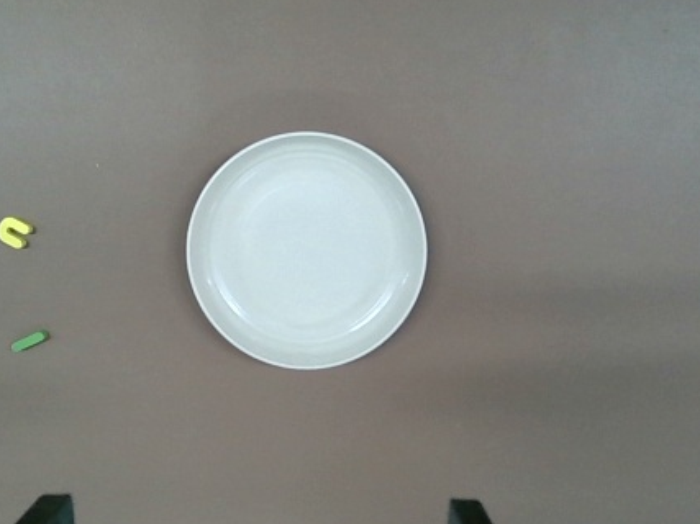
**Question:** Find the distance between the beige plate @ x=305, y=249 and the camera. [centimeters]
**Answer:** 54.3 cm

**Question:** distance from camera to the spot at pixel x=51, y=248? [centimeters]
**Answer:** 53.3 cm

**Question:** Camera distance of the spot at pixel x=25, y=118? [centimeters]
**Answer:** 51.5 cm

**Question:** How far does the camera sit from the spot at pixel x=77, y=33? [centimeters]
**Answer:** 50.8 cm

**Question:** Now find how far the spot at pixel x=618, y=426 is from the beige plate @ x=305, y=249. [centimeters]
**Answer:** 32.9 cm

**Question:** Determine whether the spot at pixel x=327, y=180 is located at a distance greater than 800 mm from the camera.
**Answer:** no

